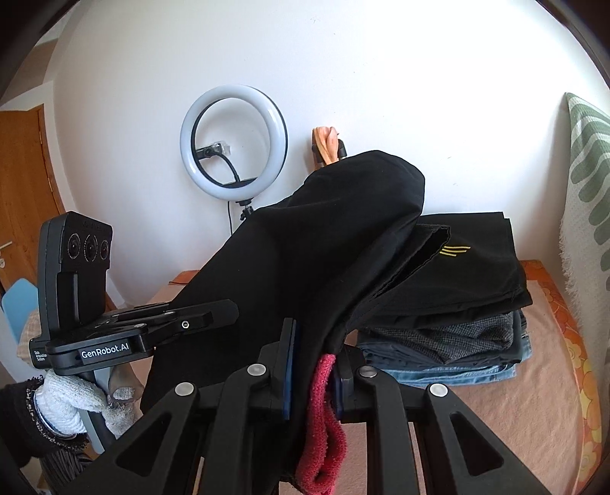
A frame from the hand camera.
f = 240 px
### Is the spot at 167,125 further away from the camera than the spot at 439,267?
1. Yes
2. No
1.

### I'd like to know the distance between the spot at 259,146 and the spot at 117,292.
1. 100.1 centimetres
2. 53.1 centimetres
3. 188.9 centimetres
3.

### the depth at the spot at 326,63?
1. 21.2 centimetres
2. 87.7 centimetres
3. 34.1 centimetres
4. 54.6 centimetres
3.

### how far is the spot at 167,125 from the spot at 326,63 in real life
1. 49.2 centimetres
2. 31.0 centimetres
1.

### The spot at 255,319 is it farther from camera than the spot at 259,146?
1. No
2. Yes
1.

